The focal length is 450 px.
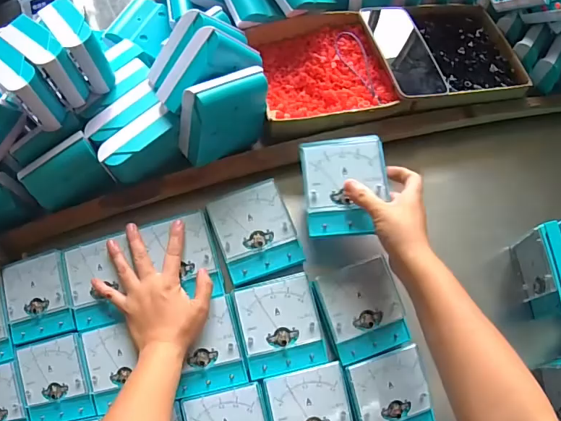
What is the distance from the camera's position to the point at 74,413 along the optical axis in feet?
1.59

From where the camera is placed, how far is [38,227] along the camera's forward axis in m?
0.56

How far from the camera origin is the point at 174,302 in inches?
19.56

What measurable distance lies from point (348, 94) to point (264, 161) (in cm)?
15.9

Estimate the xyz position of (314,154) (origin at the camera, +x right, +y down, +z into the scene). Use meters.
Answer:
(0.043, -0.069, 0.544)

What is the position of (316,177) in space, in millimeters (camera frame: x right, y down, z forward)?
(45, -41, 539)

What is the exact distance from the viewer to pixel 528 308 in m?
0.60

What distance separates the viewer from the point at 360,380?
516 millimetres

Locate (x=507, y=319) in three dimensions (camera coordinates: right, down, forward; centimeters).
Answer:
(36.6, 14.3, 62.0)

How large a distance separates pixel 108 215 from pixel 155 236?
0.247 ft

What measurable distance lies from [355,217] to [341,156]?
0.247 ft

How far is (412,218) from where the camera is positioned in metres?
0.47

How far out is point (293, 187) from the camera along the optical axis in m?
0.63

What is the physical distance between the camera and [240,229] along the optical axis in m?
0.57

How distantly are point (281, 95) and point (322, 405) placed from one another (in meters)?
0.42

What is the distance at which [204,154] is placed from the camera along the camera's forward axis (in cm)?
56.2
